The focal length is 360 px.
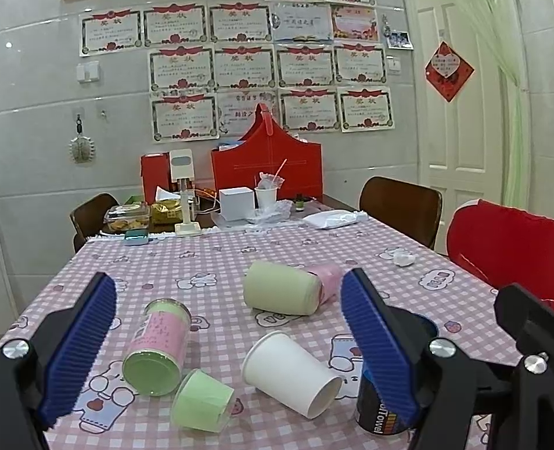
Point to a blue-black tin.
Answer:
[378, 412]

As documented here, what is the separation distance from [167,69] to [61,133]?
541 millimetres

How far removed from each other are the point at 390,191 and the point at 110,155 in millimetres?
1116

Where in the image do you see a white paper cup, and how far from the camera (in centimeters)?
(291,374), 33.7 centimeters

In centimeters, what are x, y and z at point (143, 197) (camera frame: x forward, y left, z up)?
(141.5, 55.1, 11.0)

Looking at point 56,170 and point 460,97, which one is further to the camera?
point 460,97

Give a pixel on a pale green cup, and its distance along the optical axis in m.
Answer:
(282, 287), 0.524 m

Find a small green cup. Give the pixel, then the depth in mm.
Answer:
[204, 400], 300 mm

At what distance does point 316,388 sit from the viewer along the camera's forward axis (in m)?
0.32

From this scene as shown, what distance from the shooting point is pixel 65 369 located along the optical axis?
0.239 ft

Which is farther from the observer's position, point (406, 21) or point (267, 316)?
point (406, 21)

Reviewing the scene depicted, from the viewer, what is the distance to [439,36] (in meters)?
2.12

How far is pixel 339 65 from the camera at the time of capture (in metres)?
1.49

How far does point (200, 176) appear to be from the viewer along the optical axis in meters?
1.47

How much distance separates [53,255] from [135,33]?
1.07 metres

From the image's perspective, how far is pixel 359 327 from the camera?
10.5cm

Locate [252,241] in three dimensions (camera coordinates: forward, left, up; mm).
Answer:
(908, 60, -41)

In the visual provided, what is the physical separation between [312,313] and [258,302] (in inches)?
3.35

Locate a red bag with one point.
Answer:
(267, 165)

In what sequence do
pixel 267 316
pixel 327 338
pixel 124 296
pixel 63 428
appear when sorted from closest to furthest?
pixel 63 428 → pixel 327 338 → pixel 267 316 → pixel 124 296

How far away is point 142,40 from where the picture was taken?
1.27 metres

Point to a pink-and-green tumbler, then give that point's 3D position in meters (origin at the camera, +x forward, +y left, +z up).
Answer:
(157,345), at (0.361, 0.125, -0.135)

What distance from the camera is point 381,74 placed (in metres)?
1.54
